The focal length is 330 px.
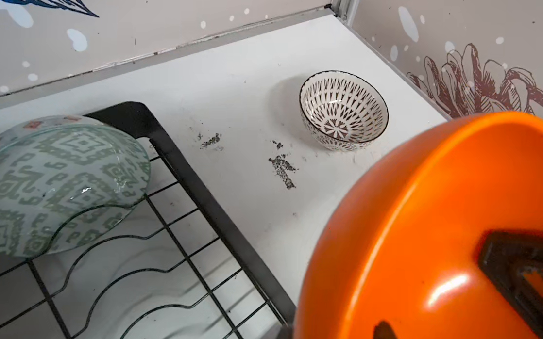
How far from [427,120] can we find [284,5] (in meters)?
0.322

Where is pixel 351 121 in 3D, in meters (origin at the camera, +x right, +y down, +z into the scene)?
(0.112, -0.063, 0.438)

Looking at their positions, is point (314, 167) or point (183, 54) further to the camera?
point (183, 54)

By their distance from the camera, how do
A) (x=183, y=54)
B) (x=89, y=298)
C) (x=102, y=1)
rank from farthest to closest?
(x=183, y=54) → (x=102, y=1) → (x=89, y=298)

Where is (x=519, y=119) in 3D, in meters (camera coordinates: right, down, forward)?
(0.068, -0.013, 0.078)

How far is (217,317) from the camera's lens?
310 mm

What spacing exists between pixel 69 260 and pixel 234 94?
0.821 feet

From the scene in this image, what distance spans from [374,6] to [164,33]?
1.256 feet

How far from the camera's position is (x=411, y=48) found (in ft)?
1.870

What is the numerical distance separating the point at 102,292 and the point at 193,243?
0.075m

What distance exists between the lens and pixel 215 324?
306 mm

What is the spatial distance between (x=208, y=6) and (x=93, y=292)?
389 mm

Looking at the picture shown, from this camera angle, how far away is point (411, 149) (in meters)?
0.072

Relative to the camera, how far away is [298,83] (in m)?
0.488

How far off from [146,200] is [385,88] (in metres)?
0.377

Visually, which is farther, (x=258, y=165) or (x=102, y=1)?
(x=102, y=1)

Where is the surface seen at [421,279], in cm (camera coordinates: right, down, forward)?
(5.9, 4.0, 12.3)

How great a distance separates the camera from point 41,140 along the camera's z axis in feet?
0.990

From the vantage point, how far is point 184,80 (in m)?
0.463

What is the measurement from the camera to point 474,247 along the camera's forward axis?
0.123 m

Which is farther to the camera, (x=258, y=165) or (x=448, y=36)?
(x=448, y=36)

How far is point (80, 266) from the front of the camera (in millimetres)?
310

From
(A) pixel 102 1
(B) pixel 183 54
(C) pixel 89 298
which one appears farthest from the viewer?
(B) pixel 183 54
